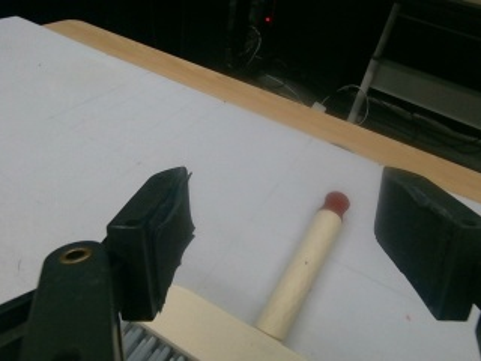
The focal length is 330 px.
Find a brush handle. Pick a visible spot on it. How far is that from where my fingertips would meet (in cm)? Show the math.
Where the fingertips would meet: at (283, 205), depth ~ 11.2 cm
Brush handle: at (290, 292), depth ~ 20.7 cm
Forward = object depth - fingertip depth = 20.7 - 11.2 = 9.5 cm
Right of the fingertips ~ 1.2 cm
Down from the fingertips ~ 6.2 cm
Distance = sqrt(forward**2 + right**2 + down**2) = sqrt(9.5**2 + 1.2**2 + 6.2**2) = 11.4 cm
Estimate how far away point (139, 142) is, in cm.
32.8
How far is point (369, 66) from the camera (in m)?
1.467
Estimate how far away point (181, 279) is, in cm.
22.4
